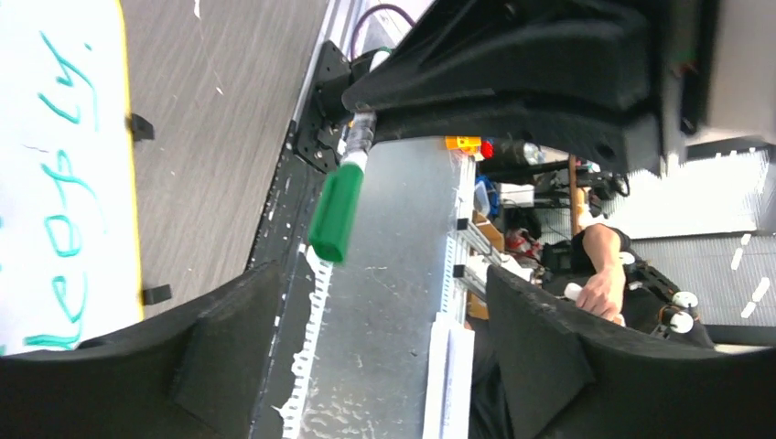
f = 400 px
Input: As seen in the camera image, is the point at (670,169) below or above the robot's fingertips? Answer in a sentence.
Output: In the camera image, the point at (670,169) is above the robot's fingertips.
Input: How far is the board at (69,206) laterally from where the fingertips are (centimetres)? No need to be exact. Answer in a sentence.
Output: The lateral shift required before the jaws line up with the board at (69,206) is 17 cm left.
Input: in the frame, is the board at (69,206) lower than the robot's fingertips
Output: No.
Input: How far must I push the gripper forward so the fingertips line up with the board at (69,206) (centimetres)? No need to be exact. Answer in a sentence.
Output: Counting only the direction the gripper points, the board at (69,206) is ahead of the jaw tips by 6 cm.
